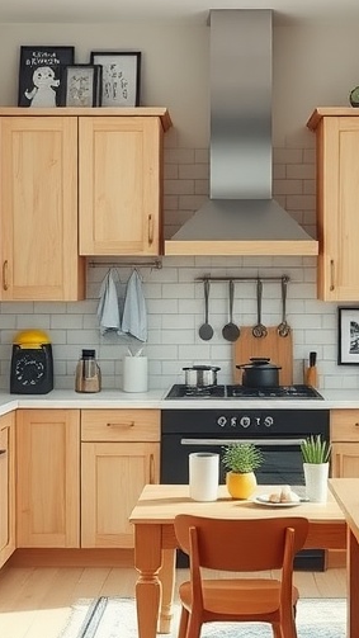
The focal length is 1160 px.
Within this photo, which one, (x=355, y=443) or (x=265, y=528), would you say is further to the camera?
(x=355, y=443)

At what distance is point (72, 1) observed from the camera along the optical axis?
5993mm

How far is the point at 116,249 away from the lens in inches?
241

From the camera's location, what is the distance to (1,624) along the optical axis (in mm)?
5068

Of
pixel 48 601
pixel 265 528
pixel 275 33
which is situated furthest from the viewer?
pixel 275 33

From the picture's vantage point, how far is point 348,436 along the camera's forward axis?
590cm

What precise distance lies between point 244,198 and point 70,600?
229 cm

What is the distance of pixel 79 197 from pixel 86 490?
153 cm

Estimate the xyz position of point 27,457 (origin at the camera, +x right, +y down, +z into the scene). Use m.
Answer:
(-0.78, 0.71, 5.98)

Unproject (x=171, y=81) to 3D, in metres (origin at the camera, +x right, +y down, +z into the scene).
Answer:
(-0.04, -1.32, 6.50)

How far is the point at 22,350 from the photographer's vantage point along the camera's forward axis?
6297mm

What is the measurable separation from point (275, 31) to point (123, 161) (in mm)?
1209

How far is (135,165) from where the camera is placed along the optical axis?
6.10m

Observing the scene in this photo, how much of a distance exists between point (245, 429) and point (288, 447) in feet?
0.78

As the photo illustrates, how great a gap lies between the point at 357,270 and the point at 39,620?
242cm

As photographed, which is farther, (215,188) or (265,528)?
(215,188)

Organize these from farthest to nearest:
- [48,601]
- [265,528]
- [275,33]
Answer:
[275,33] → [48,601] → [265,528]

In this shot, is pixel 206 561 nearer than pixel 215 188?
Yes

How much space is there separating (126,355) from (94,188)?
990mm

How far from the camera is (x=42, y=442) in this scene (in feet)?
19.6

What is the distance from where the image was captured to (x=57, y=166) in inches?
241

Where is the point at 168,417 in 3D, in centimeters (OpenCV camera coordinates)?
(-6, 50, 590)

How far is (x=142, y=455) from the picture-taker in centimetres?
594
